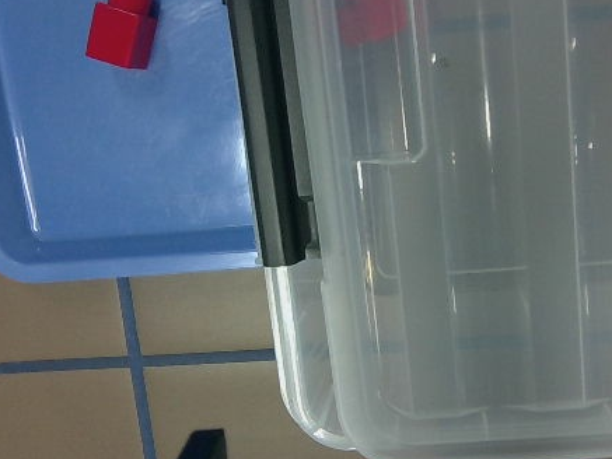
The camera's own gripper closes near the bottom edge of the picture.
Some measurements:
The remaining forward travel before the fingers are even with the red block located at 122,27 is 28.8cm.
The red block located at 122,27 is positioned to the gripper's left.
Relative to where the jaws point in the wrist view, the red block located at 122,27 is 14.6cm up.
